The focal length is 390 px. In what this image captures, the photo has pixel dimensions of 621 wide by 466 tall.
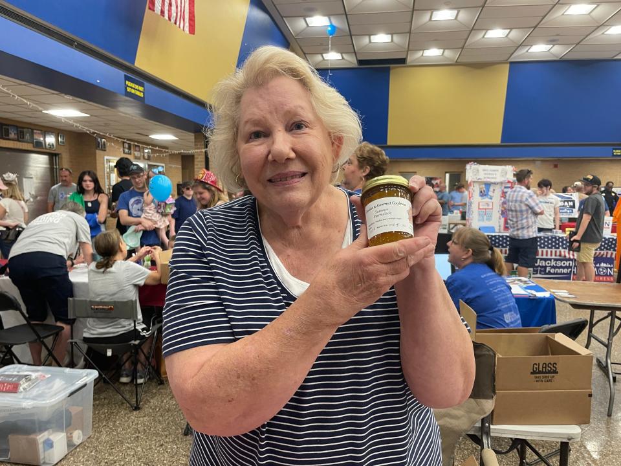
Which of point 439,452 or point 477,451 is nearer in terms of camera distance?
point 439,452

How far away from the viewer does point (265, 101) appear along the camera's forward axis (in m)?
0.84

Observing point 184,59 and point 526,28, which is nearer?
point 184,59

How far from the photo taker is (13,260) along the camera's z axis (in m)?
3.06

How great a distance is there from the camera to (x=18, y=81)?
5.66 metres

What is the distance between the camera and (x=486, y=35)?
9266 millimetres

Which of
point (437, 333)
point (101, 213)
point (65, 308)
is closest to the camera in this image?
point (437, 333)

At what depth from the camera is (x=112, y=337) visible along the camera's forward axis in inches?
115

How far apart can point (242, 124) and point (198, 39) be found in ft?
18.4

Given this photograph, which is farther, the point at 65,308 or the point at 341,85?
the point at 341,85

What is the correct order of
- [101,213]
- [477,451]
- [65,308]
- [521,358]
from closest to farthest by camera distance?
[521,358] < [477,451] < [65,308] < [101,213]

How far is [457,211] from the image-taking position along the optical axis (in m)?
10.3

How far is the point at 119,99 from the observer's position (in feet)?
15.3

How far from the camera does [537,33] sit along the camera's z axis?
9.14m

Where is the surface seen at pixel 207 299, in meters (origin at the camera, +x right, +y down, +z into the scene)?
(-0.20, 0.13, 0.78)

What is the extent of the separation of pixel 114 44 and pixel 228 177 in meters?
4.04

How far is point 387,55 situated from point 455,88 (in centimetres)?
231

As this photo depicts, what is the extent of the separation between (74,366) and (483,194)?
6678mm

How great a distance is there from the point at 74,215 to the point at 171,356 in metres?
3.24

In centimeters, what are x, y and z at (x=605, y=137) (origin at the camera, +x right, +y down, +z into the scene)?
(847, -274, 1128)

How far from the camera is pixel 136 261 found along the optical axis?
370 centimetres

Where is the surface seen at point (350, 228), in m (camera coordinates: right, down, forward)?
(0.09, -0.01, 0.92)

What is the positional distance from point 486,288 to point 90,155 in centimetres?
1125
